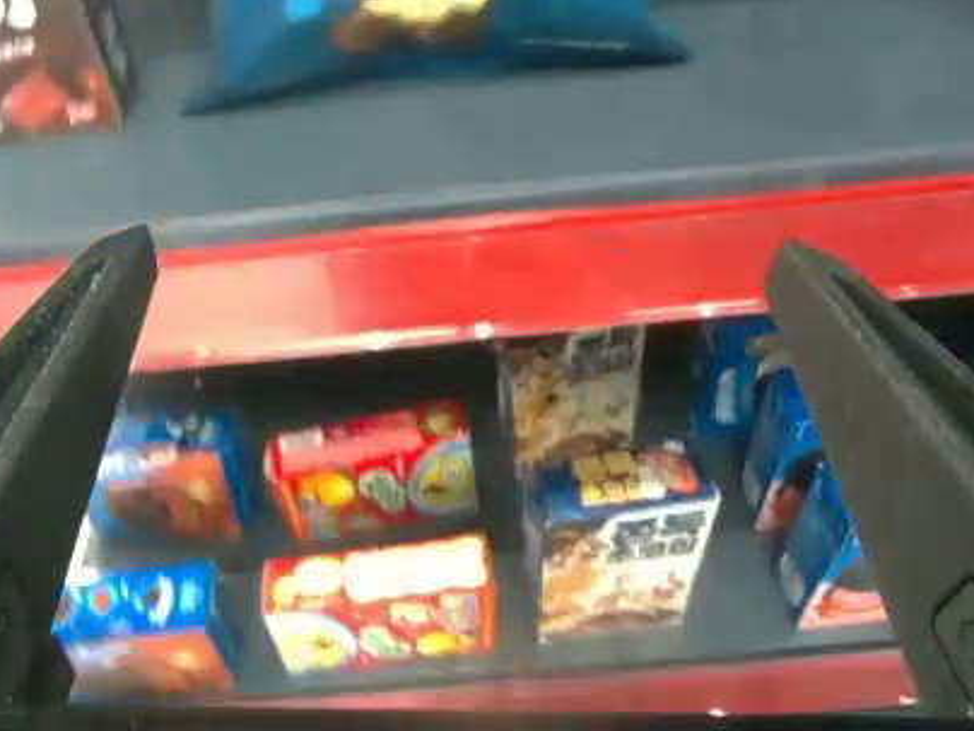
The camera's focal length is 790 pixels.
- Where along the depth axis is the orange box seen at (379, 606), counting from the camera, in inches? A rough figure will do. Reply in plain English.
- The depth of the orange box seen at (379, 606) is 21 in.
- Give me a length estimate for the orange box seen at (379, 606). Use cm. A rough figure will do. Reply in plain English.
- The longest side of the orange box seen at (379, 606) is approximately 15 cm.
